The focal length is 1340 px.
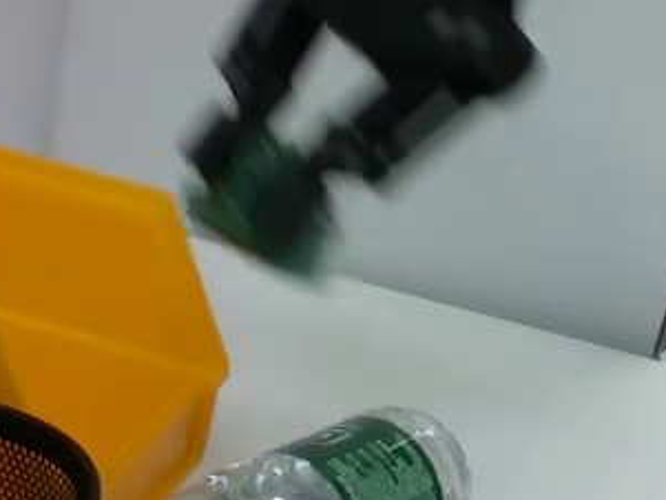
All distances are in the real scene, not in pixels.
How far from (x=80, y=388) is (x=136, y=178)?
359 mm

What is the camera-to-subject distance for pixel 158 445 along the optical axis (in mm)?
451

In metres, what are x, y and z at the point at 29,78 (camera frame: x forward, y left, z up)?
(0.815, 0.182, 0.103)

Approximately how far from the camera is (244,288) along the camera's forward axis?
76.9cm

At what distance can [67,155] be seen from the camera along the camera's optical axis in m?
0.857

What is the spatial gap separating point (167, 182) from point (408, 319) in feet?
0.605

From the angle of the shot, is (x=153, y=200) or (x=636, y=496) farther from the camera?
(x=636, y=496)

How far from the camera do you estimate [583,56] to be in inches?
30.53

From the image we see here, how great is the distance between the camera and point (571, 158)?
2.600 ft

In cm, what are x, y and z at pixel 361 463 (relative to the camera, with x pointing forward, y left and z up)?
(46.0, -1.0, -7.3)

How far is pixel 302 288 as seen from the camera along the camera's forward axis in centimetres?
78.8

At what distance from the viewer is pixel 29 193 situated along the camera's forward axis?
0.500 metres

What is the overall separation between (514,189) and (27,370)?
377mm

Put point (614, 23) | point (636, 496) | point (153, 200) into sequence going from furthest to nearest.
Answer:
point (614, 23)
point (636, 496)
point (153, 200)

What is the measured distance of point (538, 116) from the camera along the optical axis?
790mm

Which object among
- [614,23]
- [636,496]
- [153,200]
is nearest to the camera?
[153,200]

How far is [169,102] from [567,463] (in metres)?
0.351

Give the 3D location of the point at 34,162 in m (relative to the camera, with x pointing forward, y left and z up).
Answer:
(0.504, 0.111, 0.032)

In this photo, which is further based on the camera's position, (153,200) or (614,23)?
(614,23)

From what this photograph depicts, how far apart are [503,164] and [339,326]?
0.148 meters

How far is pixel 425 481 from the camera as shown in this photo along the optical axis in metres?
0.476

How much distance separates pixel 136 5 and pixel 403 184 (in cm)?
19.5
